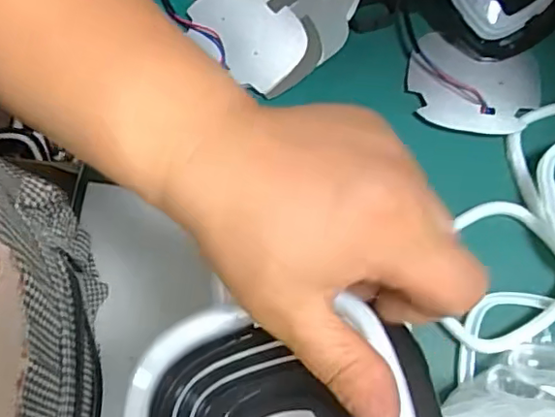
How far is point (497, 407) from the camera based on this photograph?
1.306 feet

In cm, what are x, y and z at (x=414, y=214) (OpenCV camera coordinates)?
(4.9, 0.2, 20.7)

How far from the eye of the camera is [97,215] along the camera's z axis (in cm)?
51.6

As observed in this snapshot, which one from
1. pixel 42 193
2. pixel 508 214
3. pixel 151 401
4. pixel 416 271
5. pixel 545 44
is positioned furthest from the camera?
pixel 545 44

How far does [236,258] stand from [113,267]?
321 mm

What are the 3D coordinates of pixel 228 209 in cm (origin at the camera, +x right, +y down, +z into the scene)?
(-1.8, 0.1, 20.8)

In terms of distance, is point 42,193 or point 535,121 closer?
point 42,193

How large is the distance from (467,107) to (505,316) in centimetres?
20.1

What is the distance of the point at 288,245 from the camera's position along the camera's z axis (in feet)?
0.670

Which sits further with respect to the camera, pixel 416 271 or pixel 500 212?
pixel 500 212

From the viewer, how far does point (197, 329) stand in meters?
0.263

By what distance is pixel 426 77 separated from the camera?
585 mm

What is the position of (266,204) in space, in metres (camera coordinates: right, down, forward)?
(-0.004, -0.002, 0.204)

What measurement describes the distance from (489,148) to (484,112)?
36 millimetres

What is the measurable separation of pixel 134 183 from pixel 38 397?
12.1cm

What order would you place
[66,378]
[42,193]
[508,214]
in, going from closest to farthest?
[66,378], [42,193], [508,214]

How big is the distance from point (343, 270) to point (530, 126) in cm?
42.9

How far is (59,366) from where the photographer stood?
0.294m

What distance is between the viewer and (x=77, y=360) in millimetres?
321

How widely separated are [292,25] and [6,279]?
429 mm

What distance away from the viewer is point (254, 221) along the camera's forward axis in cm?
20.6

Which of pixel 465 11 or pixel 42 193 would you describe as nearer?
pixel 42 193

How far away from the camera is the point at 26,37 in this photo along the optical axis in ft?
0.762
